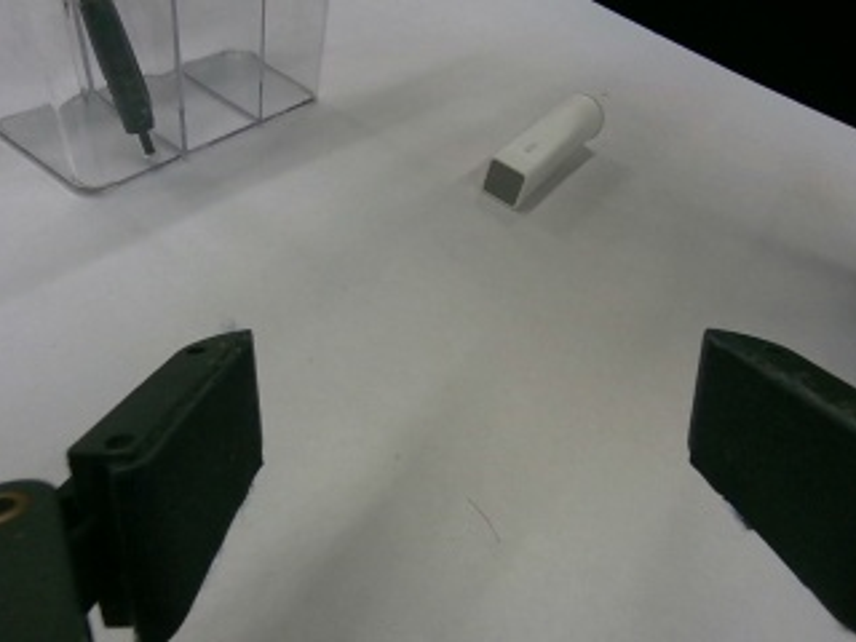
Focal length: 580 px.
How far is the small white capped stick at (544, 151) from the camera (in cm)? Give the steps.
Real size ≈ 2.4 cm
Opposite edges: (527, 130), (560, 169)
Apparent size = √((560 - 527)² + (169 - 130)²) = 51 px
Distance = focal length · real size / apparent size = 580 · 2.4 / 51 = 27.3 cm
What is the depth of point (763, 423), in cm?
8.1
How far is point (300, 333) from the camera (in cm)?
18.8
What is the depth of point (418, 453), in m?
0.169
